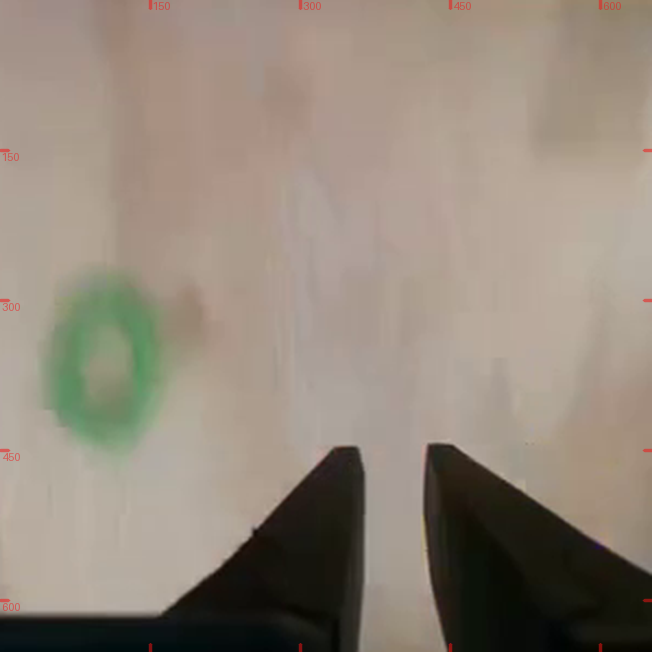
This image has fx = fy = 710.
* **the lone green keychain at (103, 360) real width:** 3.9 cm
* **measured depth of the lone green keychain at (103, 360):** 24.6 cm
